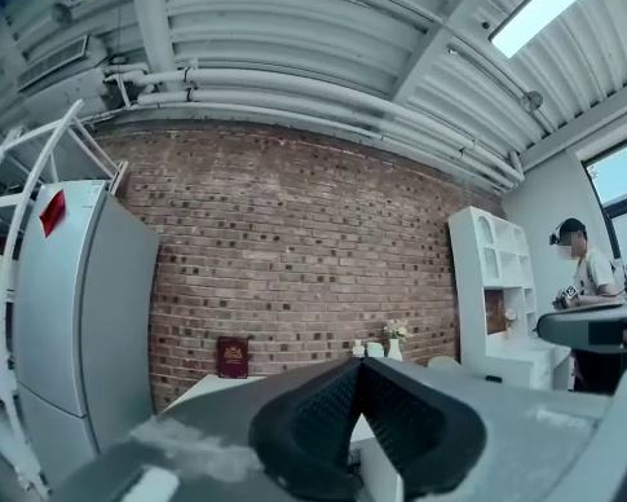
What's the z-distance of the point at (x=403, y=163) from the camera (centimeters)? 155
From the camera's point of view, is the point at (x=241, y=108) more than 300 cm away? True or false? false
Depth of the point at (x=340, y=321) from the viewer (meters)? 1.12
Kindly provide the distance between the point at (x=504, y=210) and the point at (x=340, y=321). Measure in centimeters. 237
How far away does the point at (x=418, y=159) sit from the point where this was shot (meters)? 1.57
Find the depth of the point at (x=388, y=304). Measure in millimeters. 1186
